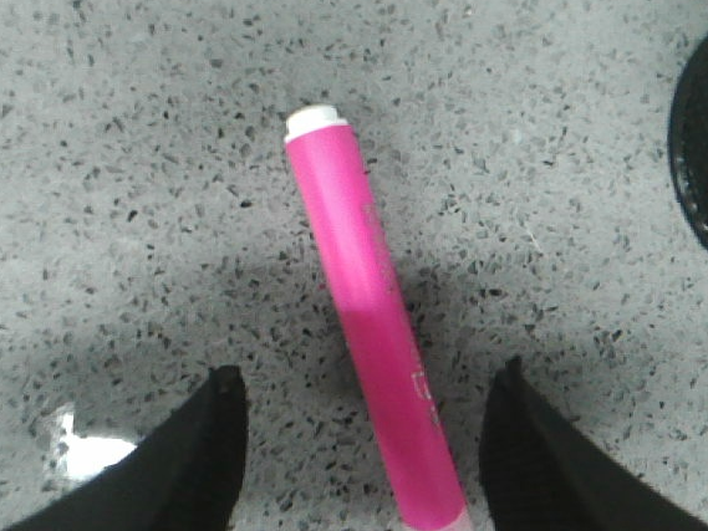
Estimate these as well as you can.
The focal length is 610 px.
**How far is the point at (602, 285) to the pink pen at (378, 337)? [millimeters]**
62 millimeters

